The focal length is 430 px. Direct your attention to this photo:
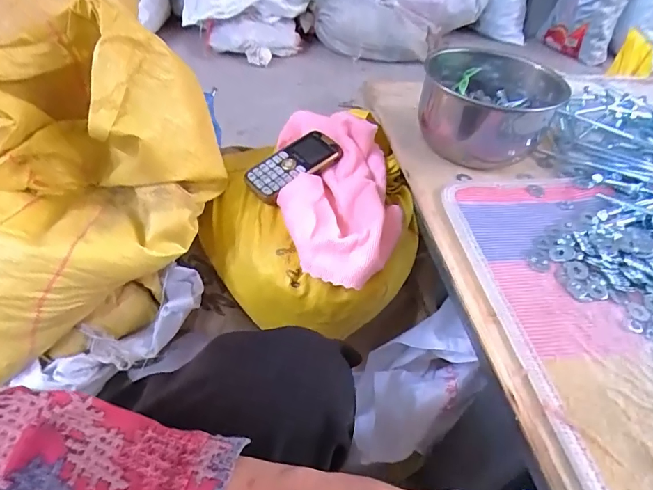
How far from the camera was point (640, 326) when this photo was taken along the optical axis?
1.227ft

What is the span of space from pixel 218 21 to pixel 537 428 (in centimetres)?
174.7

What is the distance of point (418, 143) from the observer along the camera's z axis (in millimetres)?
563

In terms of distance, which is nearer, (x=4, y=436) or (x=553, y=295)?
(x=4, y=436)

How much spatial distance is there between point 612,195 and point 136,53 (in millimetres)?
548

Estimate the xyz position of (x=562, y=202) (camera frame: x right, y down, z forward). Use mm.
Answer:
(270, -49, 493)

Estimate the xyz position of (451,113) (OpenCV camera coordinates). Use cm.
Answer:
(18.9, -19.9, 65.5)

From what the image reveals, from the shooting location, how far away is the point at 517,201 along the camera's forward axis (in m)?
0.490

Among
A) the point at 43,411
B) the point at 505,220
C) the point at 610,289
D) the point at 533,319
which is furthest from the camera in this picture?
the point at 505,220

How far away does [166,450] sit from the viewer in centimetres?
27.5

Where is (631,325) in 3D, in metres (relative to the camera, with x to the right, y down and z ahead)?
(0.265, 0.070, 0.376)

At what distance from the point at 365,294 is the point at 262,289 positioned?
12.1 centimetres

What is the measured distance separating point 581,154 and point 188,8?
5.273 feet

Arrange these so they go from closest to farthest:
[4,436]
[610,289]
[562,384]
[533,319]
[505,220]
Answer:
[4,436] → [562,384] → [533,319] → [610,289] → [505,220]

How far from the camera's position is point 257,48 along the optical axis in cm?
158.1

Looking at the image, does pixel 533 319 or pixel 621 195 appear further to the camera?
pixel 621 195

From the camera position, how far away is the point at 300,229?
50.2cm

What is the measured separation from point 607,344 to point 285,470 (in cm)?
28.0

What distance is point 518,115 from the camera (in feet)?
1.545

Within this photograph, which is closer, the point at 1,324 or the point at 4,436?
the point at 4,436

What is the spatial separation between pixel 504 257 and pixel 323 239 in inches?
7.43

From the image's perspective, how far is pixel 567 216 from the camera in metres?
0.479

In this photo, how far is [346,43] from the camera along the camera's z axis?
1763mm
